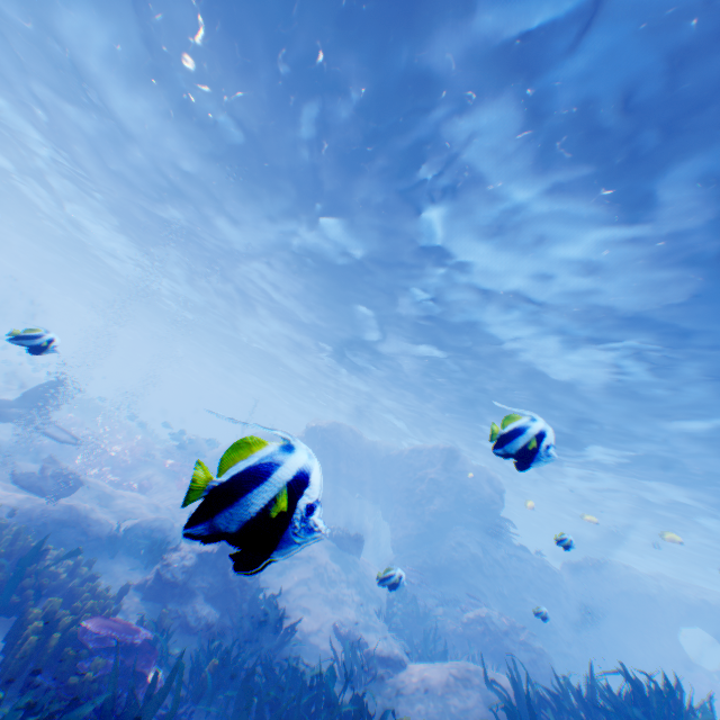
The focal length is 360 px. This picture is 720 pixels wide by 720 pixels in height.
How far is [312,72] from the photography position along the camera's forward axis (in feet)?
30.4

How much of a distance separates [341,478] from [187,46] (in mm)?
23534

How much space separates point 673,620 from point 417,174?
30133mm

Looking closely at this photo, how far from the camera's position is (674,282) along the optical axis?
1015 cm

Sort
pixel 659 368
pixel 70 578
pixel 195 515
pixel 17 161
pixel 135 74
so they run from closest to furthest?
pixel 195 515 → pixel 70 578 → pixel 135 74 → pixel 659 368 → pixel 17 161

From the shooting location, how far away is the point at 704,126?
7.03 m

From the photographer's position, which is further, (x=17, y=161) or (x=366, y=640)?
(x=17, y=161)

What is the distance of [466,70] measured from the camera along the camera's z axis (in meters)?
7.86

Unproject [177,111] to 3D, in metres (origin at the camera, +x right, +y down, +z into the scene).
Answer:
(-6.25, -8.48, 12.31)

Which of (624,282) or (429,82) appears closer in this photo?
(429,82)

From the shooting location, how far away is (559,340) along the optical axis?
1433cm

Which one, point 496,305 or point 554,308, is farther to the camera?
point 496,305

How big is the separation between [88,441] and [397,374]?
20.2 metres

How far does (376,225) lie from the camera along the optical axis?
13055 millimetres

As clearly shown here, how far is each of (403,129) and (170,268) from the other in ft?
68.1

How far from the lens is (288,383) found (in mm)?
39094

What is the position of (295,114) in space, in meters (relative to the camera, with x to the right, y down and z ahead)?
(-1.89, -7.17, 10.51)

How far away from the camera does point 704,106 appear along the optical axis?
6.79 meters

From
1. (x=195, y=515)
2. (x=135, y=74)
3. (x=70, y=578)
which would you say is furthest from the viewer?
(x=135, y=74)

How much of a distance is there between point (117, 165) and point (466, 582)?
86.5ft

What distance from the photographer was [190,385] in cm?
7694

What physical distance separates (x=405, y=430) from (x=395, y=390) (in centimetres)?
998

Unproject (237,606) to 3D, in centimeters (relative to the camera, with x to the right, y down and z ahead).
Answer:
(-309, 626, 912)
